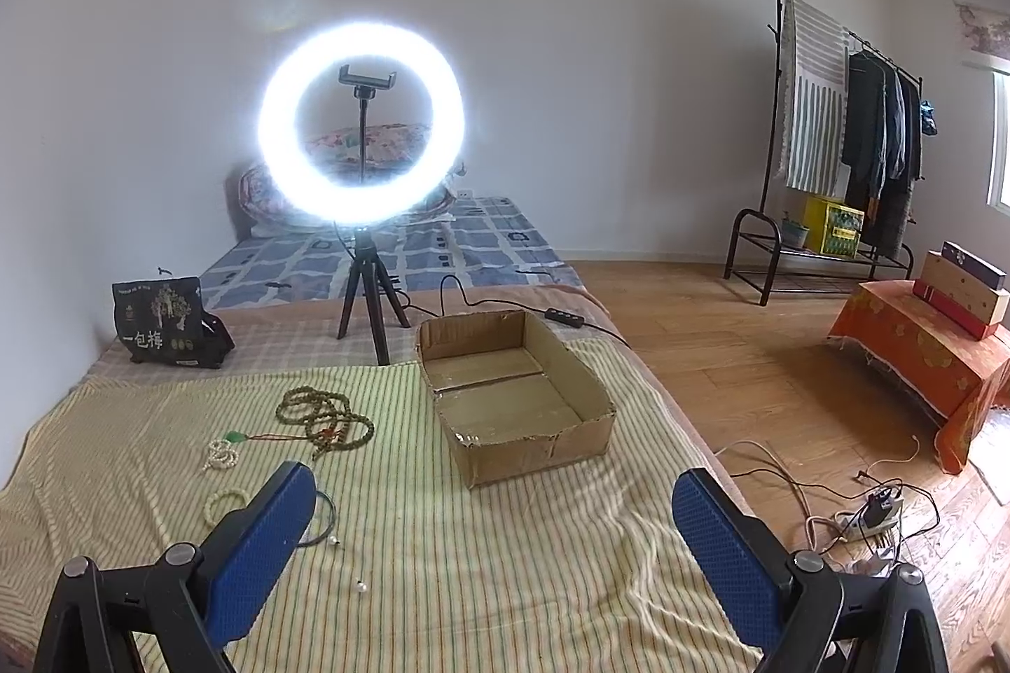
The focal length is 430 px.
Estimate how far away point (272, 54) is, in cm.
134.1
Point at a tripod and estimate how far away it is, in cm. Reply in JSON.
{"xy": [368, 267], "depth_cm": 59.6}
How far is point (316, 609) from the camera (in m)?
0.285
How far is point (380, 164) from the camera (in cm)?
122.8
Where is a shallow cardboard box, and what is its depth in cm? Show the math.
Pixel: (520, 407)
Endpoints: (435, 407), (588, 368)
Apparent size = sqrt((588 - 435)^2 + (407 - 368)^2) = 158 px
Physical size ≈ 18.9 cm
Distance from the camera = focal length * physical size / apparent size = 430 * 18.9 / 158 = 51.4 cm
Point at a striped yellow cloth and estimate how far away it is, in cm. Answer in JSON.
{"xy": [543, 615], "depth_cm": 29.2}
